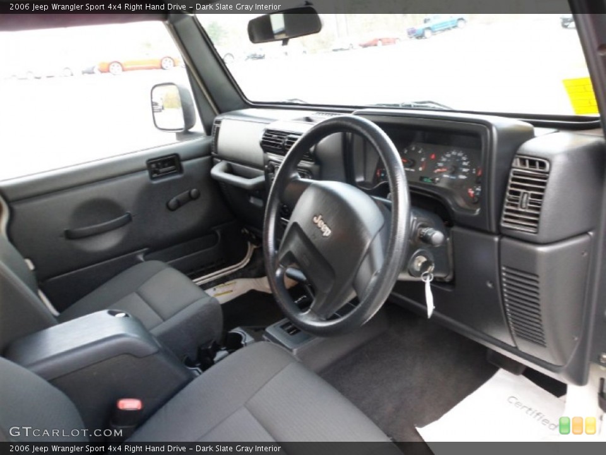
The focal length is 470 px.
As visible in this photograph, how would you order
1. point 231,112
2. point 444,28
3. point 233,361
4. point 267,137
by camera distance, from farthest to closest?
point 231,112 > point 267,137 > point 444,28 > point 233,361

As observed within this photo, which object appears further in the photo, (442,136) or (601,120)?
(442,136)

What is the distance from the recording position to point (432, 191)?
4.56 feet

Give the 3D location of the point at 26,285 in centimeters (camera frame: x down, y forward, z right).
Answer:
(17, 137, -80)

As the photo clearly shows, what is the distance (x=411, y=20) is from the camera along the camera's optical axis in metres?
1.80

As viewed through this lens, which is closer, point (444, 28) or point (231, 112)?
point (444, 28)

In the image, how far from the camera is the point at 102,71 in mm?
2279

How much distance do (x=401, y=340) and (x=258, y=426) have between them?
3.81ft

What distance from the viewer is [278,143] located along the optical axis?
1.97m

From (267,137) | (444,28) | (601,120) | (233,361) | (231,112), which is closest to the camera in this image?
(601,120)

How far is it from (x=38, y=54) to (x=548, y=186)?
2.11 meters

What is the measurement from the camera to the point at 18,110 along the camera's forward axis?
7.11 ft

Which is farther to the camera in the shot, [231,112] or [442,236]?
[231,112]

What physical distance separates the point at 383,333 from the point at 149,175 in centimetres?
138

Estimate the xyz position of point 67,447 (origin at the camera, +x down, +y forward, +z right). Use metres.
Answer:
(0.44, 0.95, -0.47)

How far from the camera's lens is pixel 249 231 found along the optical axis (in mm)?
2711

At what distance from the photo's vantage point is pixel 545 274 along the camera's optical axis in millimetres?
1203

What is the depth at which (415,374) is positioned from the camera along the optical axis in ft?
6.48

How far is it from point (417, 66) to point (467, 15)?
34 cm

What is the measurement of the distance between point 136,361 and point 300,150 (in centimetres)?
72

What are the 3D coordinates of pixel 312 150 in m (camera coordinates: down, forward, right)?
(-0.27, 1.66, 0.03)

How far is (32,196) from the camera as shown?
207 cm

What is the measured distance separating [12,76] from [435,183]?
1877 millimetres
